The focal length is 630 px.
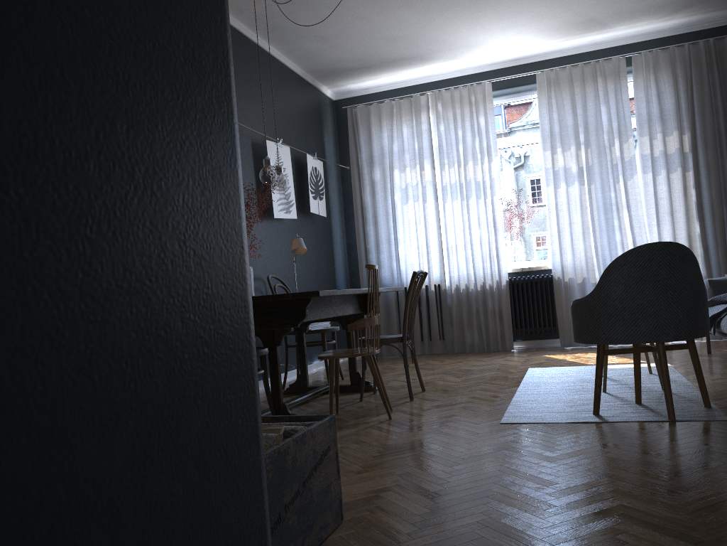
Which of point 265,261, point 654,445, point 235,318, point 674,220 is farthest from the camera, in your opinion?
point 674,220

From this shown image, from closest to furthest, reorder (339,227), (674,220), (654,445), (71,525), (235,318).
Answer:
(71,525) → (235,318) → (654,445) → (674,220) → (339,227)

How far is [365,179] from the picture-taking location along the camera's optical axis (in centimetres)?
697

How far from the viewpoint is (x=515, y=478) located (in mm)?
2192

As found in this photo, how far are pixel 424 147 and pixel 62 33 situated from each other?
19.9ft

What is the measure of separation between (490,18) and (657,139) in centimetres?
198

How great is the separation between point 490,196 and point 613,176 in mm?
1189

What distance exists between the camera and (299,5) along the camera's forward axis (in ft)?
16.3

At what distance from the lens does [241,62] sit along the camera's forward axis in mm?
5187

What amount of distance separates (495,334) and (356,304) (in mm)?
2581

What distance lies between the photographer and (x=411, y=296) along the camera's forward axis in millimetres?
4038

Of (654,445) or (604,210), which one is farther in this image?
(604,210)

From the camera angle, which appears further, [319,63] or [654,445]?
[319,63]

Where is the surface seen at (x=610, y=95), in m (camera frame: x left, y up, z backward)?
(-2.41, 1.83, -6.14)

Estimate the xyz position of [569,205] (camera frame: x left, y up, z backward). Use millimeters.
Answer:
(-2028, 768, -6210)

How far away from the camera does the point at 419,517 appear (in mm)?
1896

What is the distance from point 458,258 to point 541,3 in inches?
98.3

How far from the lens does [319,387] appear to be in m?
4.45

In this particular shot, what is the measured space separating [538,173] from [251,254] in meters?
3.35

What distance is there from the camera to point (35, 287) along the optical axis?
805 mm

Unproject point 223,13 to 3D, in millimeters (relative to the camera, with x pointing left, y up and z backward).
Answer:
(294, 569, -1328)

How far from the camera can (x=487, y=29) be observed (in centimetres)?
572

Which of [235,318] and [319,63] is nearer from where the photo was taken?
[235,318]
